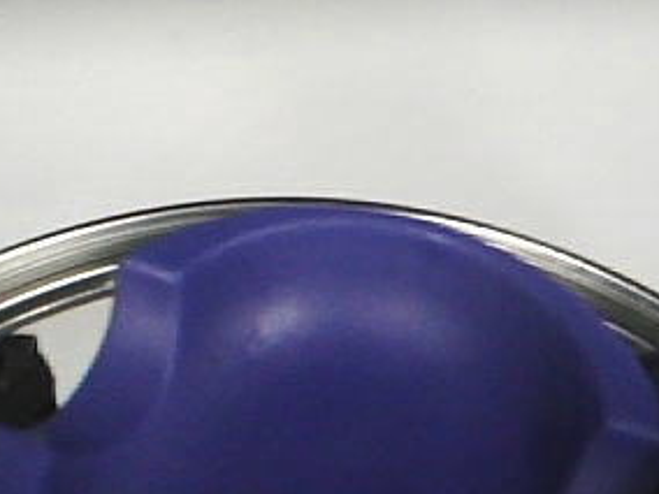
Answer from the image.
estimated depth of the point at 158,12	0.384 metres
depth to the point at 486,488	0.110 metres
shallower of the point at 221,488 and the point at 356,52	the point at 221,488
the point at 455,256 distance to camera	0.120 metres
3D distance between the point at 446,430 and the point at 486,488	0.007 metres
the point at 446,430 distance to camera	0.114 metres
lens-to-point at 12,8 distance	0.372 metres
